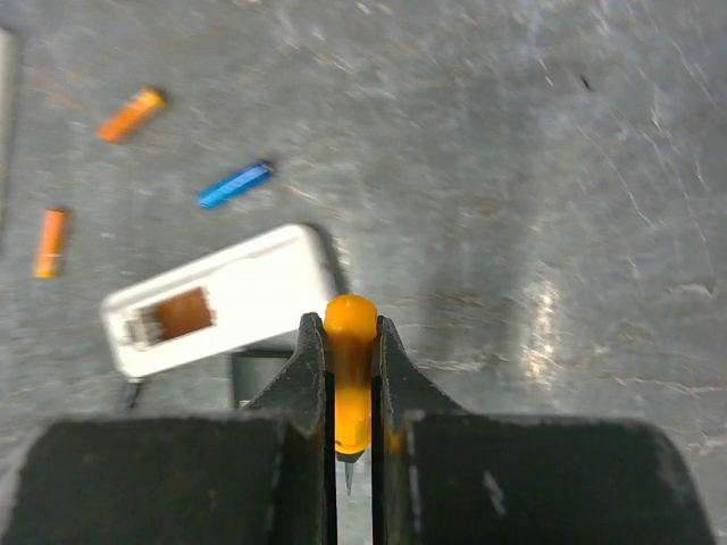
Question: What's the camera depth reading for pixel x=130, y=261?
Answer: 25.7 cm.

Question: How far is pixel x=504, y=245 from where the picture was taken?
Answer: 19.7 cm.

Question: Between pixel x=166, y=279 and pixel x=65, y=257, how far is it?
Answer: 9.2 cm.

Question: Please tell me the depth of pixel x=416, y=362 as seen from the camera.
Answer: 21.1 cm.

